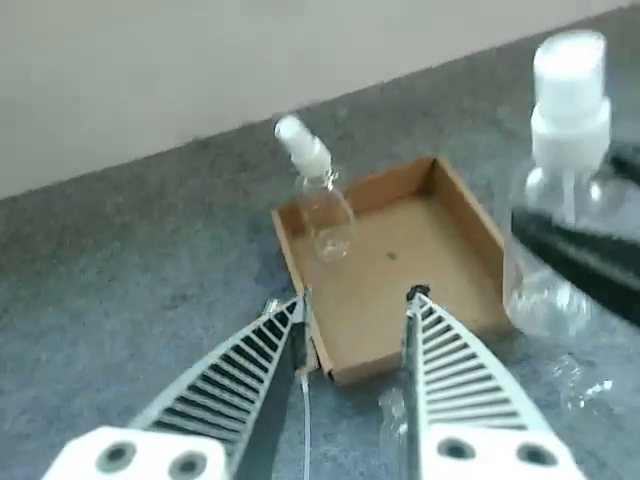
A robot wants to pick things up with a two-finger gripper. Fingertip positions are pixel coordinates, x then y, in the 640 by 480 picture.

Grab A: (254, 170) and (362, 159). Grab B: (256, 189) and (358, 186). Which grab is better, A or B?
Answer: A

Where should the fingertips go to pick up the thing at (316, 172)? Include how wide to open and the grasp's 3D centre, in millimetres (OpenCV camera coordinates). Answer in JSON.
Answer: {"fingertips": [[256, 160], [361, 157]], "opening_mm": 72, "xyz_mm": [-8, -54, 304]}

